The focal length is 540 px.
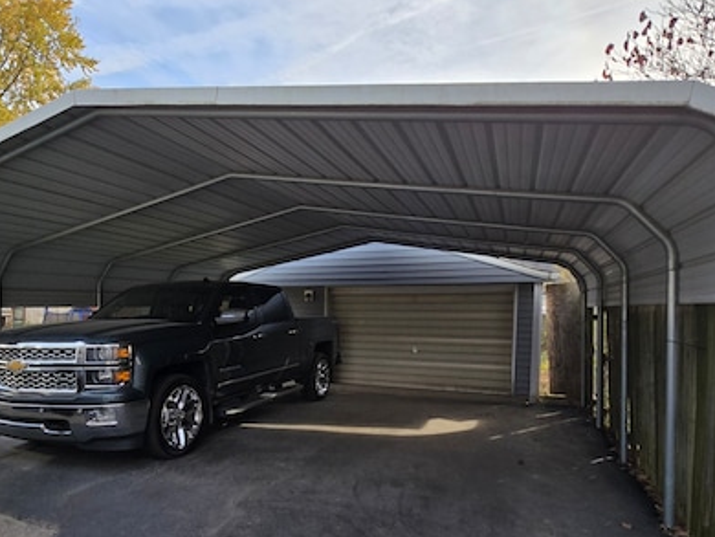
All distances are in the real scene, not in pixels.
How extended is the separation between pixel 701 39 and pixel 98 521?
8.16 m

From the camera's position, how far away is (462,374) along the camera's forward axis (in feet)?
35.8

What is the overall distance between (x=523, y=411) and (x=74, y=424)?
275 inches

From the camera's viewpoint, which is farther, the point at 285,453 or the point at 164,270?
the point at 164,270

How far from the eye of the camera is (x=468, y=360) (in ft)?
35.7

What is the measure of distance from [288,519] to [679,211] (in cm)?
354

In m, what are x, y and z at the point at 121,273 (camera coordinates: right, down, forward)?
(-4.27, 0.11, 9.52)

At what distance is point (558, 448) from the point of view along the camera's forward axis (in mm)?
6634

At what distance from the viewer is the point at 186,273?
1079cm

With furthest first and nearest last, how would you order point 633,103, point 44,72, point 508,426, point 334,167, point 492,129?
1. point 44,72
2. point 508,426
3. point 334,167
4. point 492,129
5. point 633,103

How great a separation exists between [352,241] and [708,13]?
579 cm

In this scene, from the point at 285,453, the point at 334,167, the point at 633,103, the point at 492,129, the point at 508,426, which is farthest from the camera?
the point at 508,426

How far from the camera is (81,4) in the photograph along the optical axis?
14102mm

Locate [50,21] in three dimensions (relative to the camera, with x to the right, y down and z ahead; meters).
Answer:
(-7.58, -6.02, 13.53)

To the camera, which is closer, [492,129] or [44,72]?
[492,129]

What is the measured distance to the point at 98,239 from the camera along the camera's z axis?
7.70 metres

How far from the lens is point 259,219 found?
25.3ft

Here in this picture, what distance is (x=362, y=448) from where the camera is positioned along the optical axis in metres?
6.33

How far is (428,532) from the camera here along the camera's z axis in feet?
12.8

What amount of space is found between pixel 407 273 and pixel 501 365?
8.29 feet

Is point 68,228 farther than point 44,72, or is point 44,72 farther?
point 44,72

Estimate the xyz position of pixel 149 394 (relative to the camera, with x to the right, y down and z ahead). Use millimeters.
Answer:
(-2117, 1285, 5227)

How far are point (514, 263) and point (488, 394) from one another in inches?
102
